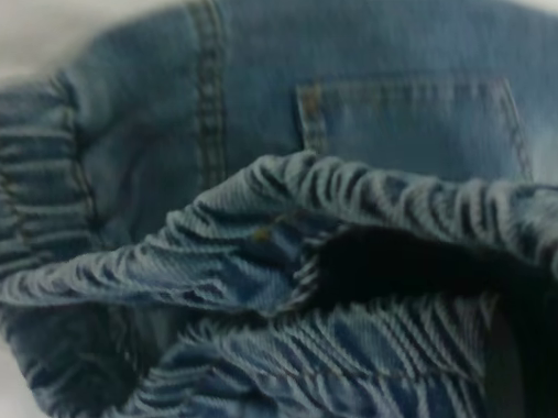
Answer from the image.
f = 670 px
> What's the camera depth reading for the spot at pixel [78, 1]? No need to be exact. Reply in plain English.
Approximately 23 centimeters.
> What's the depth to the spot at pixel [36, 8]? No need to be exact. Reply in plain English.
Looks like 22 centimeters.
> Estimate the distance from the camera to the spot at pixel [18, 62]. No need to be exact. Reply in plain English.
Approximately 22 centimeters.
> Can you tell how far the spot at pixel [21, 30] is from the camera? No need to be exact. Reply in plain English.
22 centimeters from the camera.
